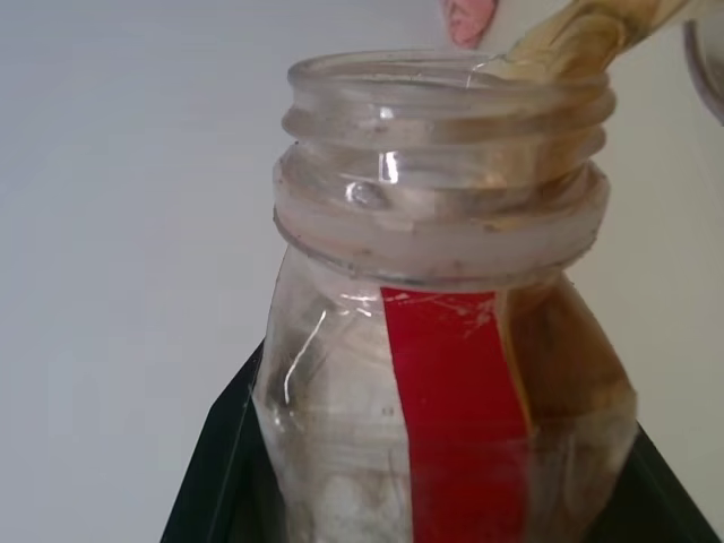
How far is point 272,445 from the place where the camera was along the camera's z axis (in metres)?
0.065

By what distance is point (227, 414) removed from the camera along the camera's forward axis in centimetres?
7.0

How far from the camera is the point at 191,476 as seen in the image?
2.38 inches

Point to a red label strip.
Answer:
[453,396]

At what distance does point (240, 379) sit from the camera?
0.245 feet
